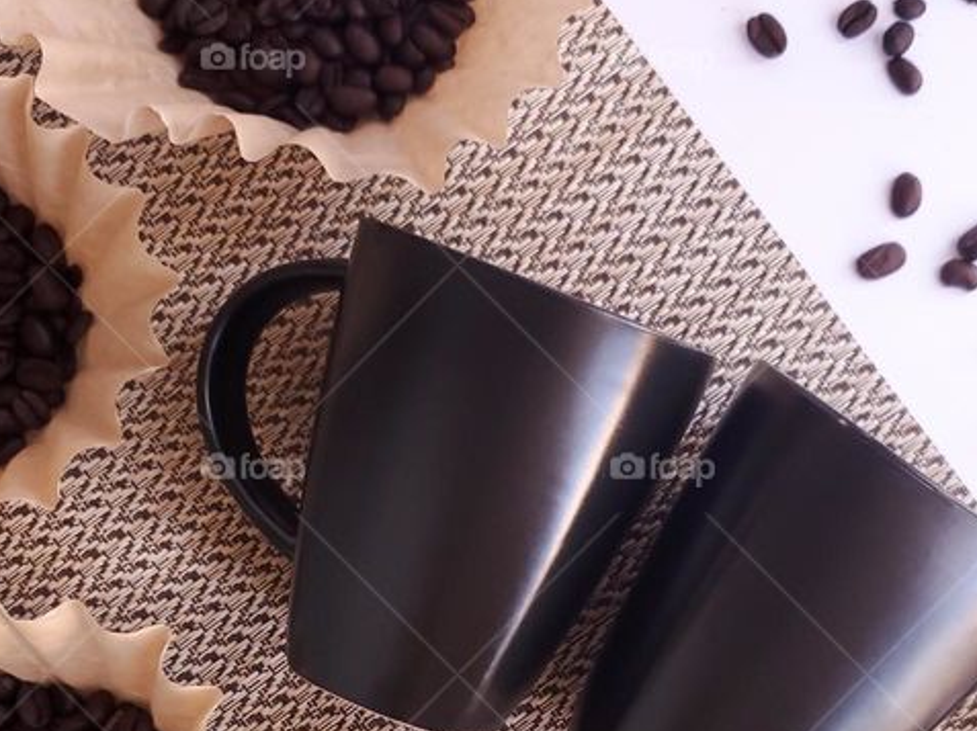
[request] I need the width of the black coffee mug seen at <445, 471>.
[reply] 10.0 centimetres
